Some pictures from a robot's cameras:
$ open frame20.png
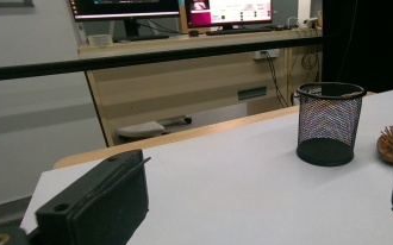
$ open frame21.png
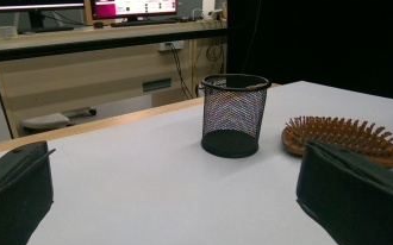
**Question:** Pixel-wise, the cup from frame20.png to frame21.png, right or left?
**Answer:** left

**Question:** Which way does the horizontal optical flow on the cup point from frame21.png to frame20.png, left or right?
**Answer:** right

